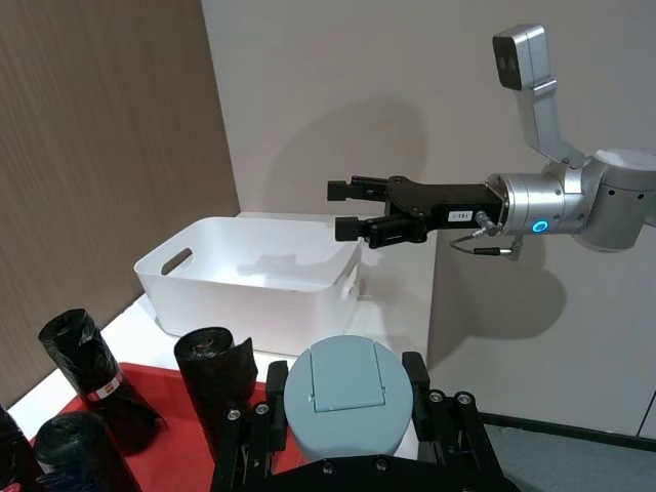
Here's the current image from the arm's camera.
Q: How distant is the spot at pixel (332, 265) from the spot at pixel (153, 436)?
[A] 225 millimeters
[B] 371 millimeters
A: B
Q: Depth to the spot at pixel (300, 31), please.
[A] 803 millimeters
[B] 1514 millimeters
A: A
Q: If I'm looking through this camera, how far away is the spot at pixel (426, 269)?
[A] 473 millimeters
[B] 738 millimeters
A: B
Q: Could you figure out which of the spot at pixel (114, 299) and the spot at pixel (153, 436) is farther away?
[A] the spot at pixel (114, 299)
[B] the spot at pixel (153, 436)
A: A
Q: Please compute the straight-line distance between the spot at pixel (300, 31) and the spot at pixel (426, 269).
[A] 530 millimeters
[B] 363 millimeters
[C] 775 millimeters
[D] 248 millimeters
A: A
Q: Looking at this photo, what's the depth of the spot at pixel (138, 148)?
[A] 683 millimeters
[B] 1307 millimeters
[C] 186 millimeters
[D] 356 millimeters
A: A
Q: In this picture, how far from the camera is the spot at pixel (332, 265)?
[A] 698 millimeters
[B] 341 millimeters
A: A
